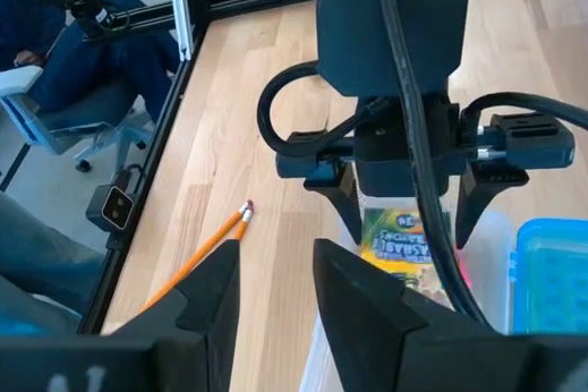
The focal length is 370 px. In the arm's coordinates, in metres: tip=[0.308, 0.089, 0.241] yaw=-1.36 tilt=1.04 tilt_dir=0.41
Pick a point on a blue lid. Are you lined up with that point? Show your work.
Blue lid: at (557, 266)
Going straight down, the gripper lands at: (354, 389)
Offset right in the picture ≈ 0.177 m
Offset up in the picture ≈ 0.080 m
Picture right, in the arm's axes = (cos(yaw), sin(yaw)) = (cos(-1.36), sin(-1.36)) = (0.209, -0.978)
Picture up, in the arm's axes = (-sin(yaw), cos(yaw)) = (0.978, 0.209)
Move = offset right * picture right + offset up * picture up = 0.177 * (0.209, -0.978) + 0.080 * (0.978, 0.209) = (0.115, -0.156) m
New position = tip + move = (0.308, 0.089) + (0.115, -0.156) = (0.423, -0.067) m
Length of the move = sqrt(0.115^2 + (-0.156)^2) = 0.194 m
Lined up (within 0.02 m)? 0.194 >= 0.02, so no
